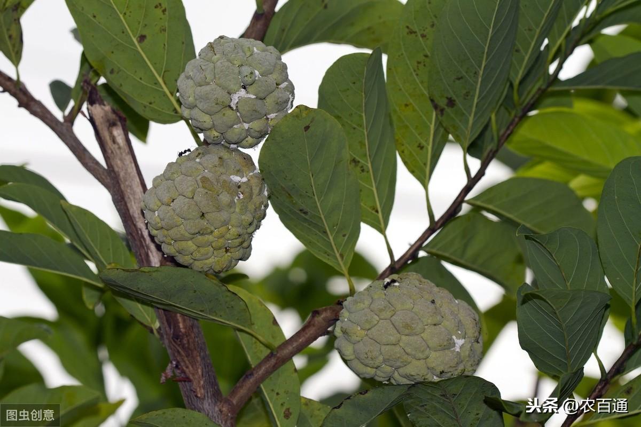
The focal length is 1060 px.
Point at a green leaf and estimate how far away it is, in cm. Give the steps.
Pixel: (365, 129)
Endpoints: (349, 55), (384, 234)
Size in the image = sqrt((384 - 349)^2 + (234 - 55)^2) = 182 px
Physical size: about 10.5 cm
Distance = focal length * physical size / size in the image = 1060 * 10.5 / 182 = 61.2 cm
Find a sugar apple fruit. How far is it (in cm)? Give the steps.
Pixel: (408, 331)
Endpoints: (336, 324), (480, 339)
Size in the image = sqrt((480 - 336)^2 + (339 - 324)^2) = 145 px
Physical size: about 7.4 cm
Distance = focal length * physical size / size in the image = 1060 * 7.4 / 145 = 54.1 cm
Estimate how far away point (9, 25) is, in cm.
65.1
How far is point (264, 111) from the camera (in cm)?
55.3
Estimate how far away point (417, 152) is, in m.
0.639
